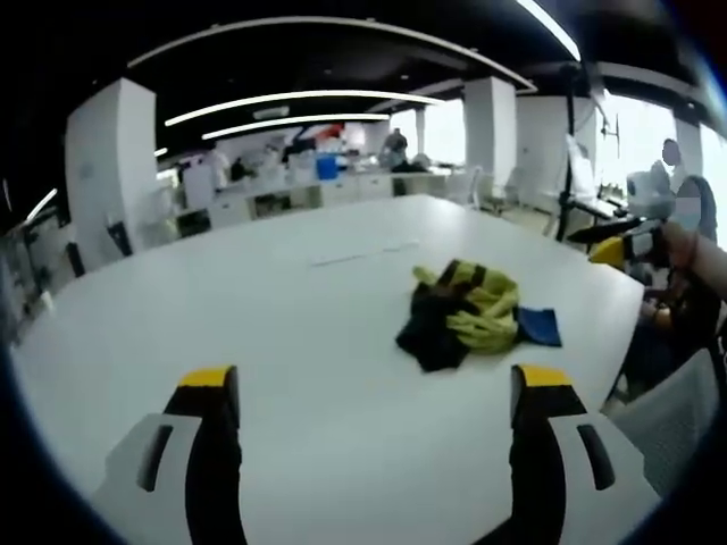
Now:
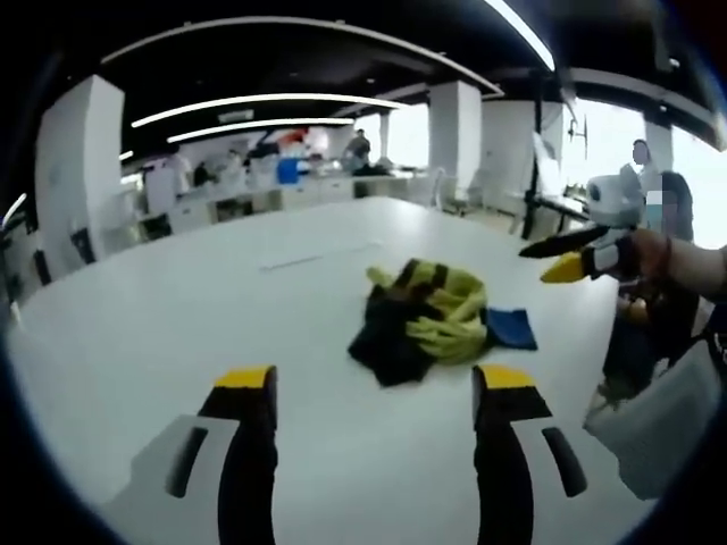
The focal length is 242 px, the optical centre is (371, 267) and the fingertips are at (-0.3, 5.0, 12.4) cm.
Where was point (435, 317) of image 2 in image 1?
[473, 312]
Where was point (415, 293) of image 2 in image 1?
[456, 290]
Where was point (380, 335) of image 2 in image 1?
[425, 328]
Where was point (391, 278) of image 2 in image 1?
[435, 277]
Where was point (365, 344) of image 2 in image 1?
[411, 336]
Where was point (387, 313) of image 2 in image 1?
[430, 308]
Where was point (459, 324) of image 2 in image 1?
[494, 319]
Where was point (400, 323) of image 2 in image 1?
[441, 316]
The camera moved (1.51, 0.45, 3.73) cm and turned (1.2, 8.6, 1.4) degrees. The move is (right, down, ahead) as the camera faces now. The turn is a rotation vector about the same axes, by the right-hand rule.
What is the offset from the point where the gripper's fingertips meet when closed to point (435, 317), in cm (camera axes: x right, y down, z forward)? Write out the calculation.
In image 1: (473, 312)
Lens distortion: small
Corrected for the turn = (473, 312) rotated by (-1.2, -8.6, -1.4) degrees = (434, 313)
Shift in y = 313 - 317 = -4 px, too small to triangulate
Depth by eye ~ 28.5 cm
Right of the camera ~ 7.8 cm
Down from the camera ~ 6.1 cm
From the fingertips = (right, down, depth) - fingertips = (7.8, 6.1, 28.5) - (-0.3, 5.0, 12.4) = (8.1, 1.1, 16.1) cm
If I closed now, would that point be between the fingertips? no
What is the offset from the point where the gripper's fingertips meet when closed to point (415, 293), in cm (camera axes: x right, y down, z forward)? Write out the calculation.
In image 1: (456, 290)
Lens distortion: small
Corrected for the turn = (456, 290) rotated by (-1.2, -8.6, -1.4) degrees = (418, 293)
Shift in x = 418 - 415 = 3 px, too small to triangulate
Depth by eye ~ 30.7 cm
Right of the camera = (x - centre x) * depth / focal length = (415 - 371) * 30.7 / 242 = 5.6 cm
Down from the camera = (y - centre y) * depth / focal length = (293 - 267) * 30.7 / 242 = 3.3 cm
From the fingertips = (right, down, depth) - fingertips = (5.6, 3.3, 30.7) - (-0.3, 5.0, 12.4) = (5.9, -1.7, 18.3) cm
If I closed now, would that point be between the fingertips? no
